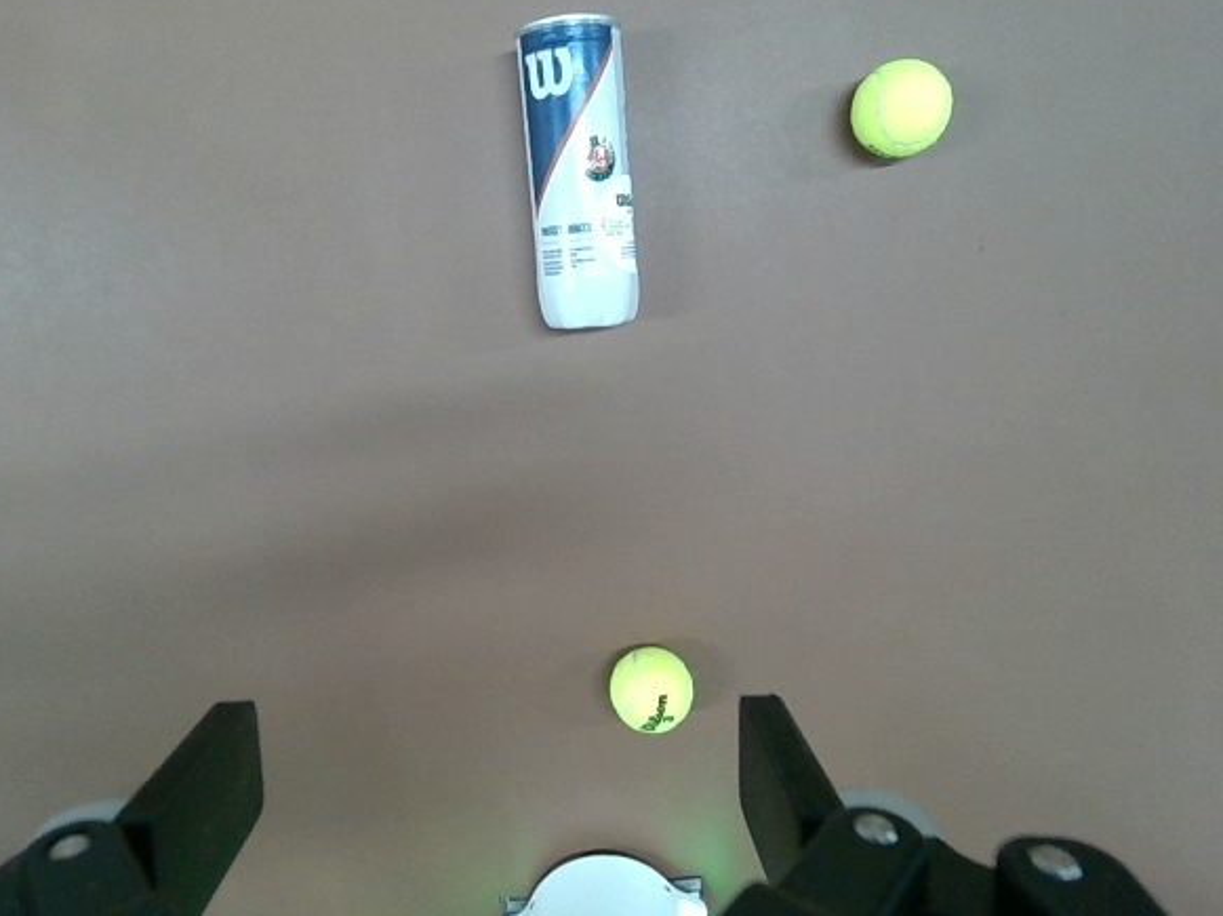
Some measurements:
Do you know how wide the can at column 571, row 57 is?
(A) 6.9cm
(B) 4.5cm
(A)
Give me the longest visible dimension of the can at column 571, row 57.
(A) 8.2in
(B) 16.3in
(A)
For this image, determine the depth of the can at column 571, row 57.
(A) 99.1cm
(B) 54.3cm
(B)
